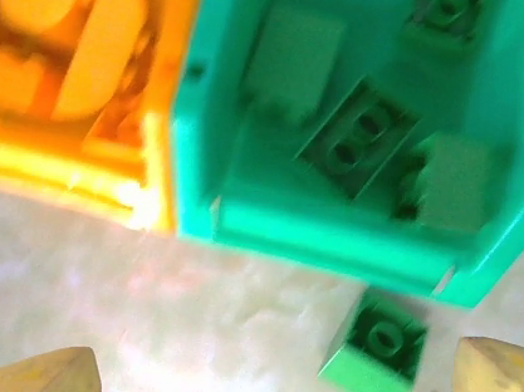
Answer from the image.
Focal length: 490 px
To come in line with the gripper, the small green studded plastic brick near (376, 349) has to travel across the image to the left.
Along the image's vertical axis, the small green studded plastic brick near (376, 349) is displaced from the small green lego near (367, 128) in this direction: down.
To line the small green lego near (367, 128) up with the gripper, the robot's other arm would have to move it in this image to the left.
